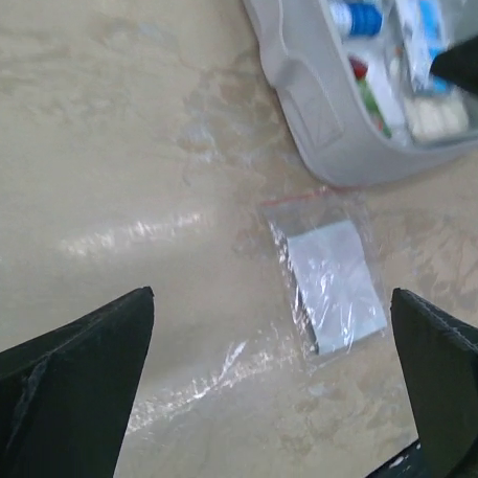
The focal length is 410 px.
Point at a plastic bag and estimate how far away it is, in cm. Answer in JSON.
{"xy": [320, 229], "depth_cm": 31.2}
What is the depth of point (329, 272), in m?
0.307
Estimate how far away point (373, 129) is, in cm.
24.9
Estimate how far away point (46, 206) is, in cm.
22.8
